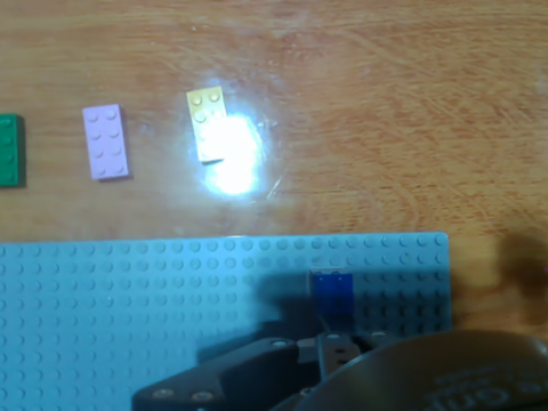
Taking depth into account, pixel (254, 185) and pixel (449, 231) are nine centimetres apart.
Going straight from pixel (315, 50) to pixel (241, 371) covers seventeen centimetres.
Pixel (106, 56) and pixel (446, 35) are sixteen centimetres apart.
The camera is separated from pixel (446, 35) by twenty-five centimetres.
From the camera's viewpoint, the closer of pixel (241, 371) and pixel (449, 231) is pixel (241, 371).
The distance from the camera to pixel (308, 223) is twenty-four centimetres.
The image puts pixel (315, 50) at a depth of twenty-four centimetres.
